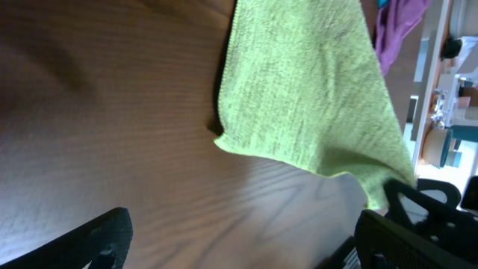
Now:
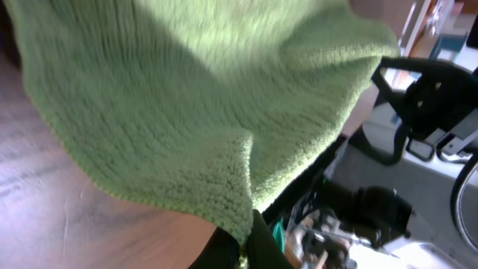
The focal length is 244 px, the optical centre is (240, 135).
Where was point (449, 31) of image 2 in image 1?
[461, 122]
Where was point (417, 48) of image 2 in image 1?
[428, 142]
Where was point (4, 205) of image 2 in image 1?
out of view
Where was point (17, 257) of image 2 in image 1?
out of view
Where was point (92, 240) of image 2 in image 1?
out of view
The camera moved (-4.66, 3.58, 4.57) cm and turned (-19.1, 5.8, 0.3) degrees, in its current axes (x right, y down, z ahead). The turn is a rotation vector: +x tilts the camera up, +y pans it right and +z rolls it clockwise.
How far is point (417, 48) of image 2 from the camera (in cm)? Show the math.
In image 1: (428, 142)
Lens distortion: small
Without the rotation = (428, 142) rotated by (19.1, -5.8, -0.3) degrees = (399, 60)
Shift in x = 399 - 417 = -18 px
Pixels from centre = 399 - 240 = 159 px
Depth = (focal length * move right - pixels from centre * move ahead) / shift = (244 * (-4.66) - 159 * 4.57) / (-18) = (-1137.04 - 726.63) / (-18) = -1863.67 / (-18) = 103.5 cm
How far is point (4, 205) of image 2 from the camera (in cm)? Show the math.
In image 1: out of view, so can't triangulate
Estimated depth ≈ 10.2 cm
